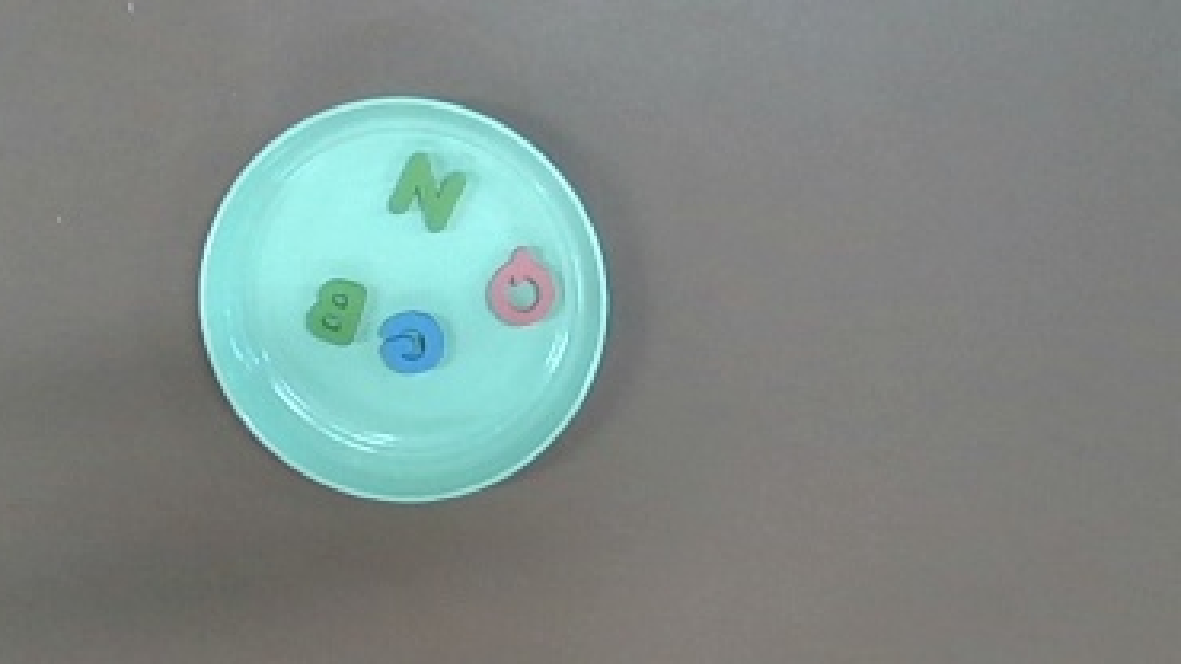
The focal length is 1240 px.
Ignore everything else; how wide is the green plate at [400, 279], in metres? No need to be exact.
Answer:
approximately 0.20 metres
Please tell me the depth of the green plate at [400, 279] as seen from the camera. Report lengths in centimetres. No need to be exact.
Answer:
approximately 62 centimetres
